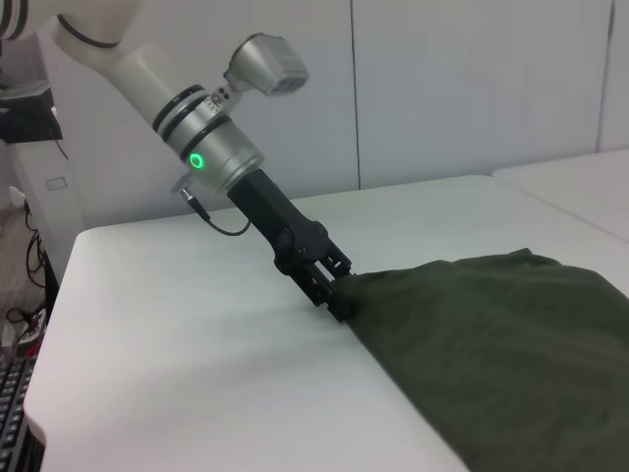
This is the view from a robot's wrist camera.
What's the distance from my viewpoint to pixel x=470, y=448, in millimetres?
About 372 mm.
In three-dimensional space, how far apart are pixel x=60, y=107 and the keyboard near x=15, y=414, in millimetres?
About 379 mm apart.
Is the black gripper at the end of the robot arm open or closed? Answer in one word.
Closed
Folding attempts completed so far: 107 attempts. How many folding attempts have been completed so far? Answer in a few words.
107 attempts
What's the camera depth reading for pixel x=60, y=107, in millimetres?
Estimated at 741 mm.
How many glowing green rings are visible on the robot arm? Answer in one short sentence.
There is one glowing green ring on the arm.
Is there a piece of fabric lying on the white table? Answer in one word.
Yes
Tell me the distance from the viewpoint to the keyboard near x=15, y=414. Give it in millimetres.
730 mm from the camera.
